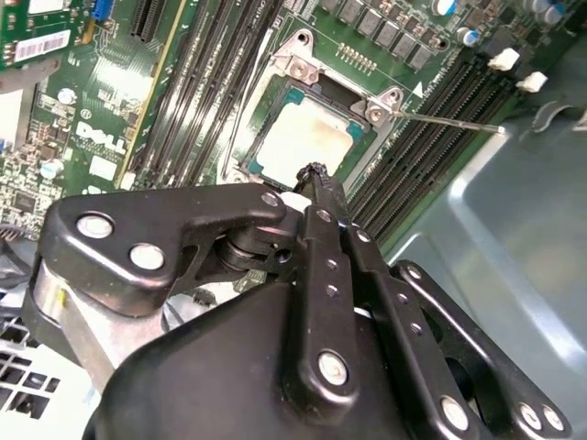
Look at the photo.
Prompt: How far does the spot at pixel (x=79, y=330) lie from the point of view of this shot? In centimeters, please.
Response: Somewhere near 6.9 centimeters.

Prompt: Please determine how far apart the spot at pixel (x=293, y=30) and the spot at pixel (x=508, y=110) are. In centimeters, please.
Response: Roughly 12.5 centimeters.

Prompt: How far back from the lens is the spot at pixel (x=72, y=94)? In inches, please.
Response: About 7.3 inches from the camera.

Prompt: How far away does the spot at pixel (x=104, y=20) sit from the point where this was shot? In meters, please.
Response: Estimated at 0.169 meters.

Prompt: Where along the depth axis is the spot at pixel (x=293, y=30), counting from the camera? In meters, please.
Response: The depth is 0.174 meters.

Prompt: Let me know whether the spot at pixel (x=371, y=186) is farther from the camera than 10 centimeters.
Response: yes

